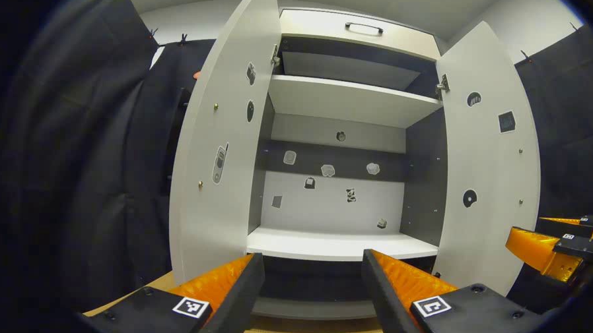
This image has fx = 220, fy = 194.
Determine whether point x=341, y=18 or point x=267, y=260 is closer to the camera. -> That's point x=341, y=18.
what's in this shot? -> A wide-angle view of an open white cabinet with shelves and stickers on its doors and back, with dark cloth around it and orange and black gripper fingers at the bottom.
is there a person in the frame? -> no
Please determine whether point x=380, y=209 is closer to the camera than the white shoe cabinet seen at x=347, y=99. -> no
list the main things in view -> cabinet, doors, shelves, stickers, dark curtains, gripper fingers
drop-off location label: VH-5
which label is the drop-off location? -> VH-5
